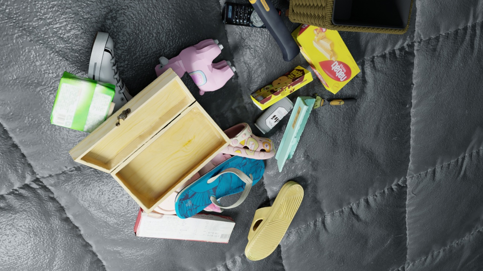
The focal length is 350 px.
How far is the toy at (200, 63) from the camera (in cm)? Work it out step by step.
Endpoints: (156, 73), (223, 47)
True size: about 15.8 cm
Apparent size = sqrt((223 - 156)^2 + (73 - 47)^2) = 72 px
Distance from the camera = focal length * true size / apparent size = 350 * 15.8 / 72 = 76.8 cm
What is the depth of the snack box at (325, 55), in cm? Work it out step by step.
Endpoints: (300, 24), (343, 86)
True size: about 18.9 cm
Apparent size = sqrt((343 - 300)^2 + (86 - 24)^2) = 75 px
Distance from the camera = focal length * true size / apparent size = 350 * 18.9 / 75 = 88.2 cm
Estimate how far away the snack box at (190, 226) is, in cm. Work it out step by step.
Endpoints: (135, 222), (233, 230)
True size: about 27.2 cm
Apparent size = sqrt((233 - 135)^2 + (230 - 222)^2) = 98 px
Distance from the camera = focal length * true size / apparent size = 350 * 27.2 / 98 = 97.1 cm
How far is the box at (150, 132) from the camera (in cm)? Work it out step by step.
Endpoints: (75, 161), (177, 75)
True size: about 28.5 cm
Apparent size = sqrt((177 - 75)^2 + (161 - 75)^2) = 133 px
Distance from the camera = focal length * true size / apparent size = 350 * 28.5 / 133 = 75.0 cm
